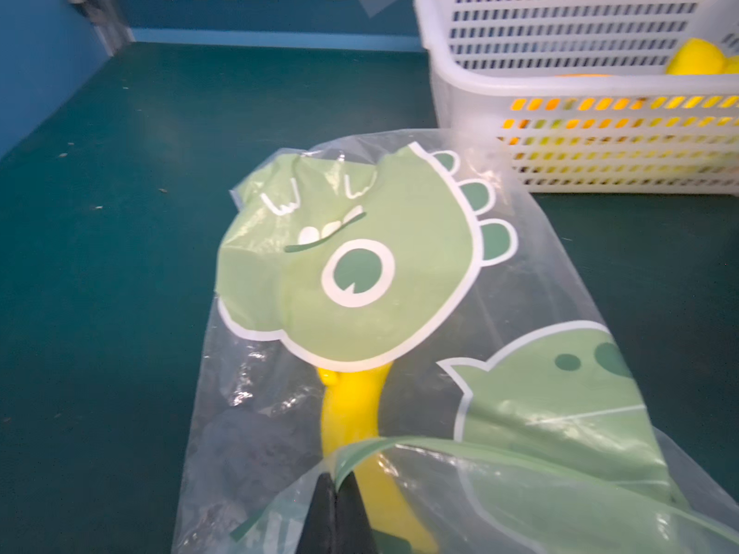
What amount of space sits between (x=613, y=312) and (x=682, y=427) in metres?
0.07

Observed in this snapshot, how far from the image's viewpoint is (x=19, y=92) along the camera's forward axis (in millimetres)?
341

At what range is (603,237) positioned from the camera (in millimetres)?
268

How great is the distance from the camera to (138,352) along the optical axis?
19.9cm

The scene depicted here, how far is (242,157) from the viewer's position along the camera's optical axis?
0.31 meters

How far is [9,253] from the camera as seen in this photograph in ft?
0.78

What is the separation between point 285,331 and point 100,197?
26.4 centimetres

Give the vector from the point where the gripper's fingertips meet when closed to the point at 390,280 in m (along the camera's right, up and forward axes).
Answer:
(0.020, 0.052, 0.071)

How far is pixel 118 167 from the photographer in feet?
0.97

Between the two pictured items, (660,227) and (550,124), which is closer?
(550,124)

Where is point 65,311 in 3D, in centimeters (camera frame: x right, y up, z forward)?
(-23.2, -2.4, 21.2)

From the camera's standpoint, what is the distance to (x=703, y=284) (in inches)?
9.77

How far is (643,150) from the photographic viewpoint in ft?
0.83

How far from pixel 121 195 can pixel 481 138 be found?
0.32 m

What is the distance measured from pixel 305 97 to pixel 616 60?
355 mm

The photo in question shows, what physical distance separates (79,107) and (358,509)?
20.49 inches

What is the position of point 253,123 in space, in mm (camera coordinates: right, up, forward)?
(-131, 159, 338)

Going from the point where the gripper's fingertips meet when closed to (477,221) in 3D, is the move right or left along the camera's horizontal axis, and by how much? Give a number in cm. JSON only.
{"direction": "right", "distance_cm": 6.7}

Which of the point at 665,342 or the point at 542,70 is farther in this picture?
the point at 542,70

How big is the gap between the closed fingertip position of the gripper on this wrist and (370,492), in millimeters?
20

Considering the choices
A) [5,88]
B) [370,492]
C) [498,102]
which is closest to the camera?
[370,492]

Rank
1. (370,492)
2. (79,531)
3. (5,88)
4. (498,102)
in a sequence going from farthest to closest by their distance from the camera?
1. (5,88)
2. (498,102)
3. (79,531)
4. (370,492)

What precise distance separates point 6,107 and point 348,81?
408 millimetres

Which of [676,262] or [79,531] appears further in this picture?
[676,262]

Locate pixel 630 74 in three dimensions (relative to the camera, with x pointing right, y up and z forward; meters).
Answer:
(0.292, 0.215, 0.393)

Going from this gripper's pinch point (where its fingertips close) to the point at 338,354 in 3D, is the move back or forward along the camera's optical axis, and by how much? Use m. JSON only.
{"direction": "forward", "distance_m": 0.059}

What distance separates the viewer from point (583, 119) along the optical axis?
0.23 m
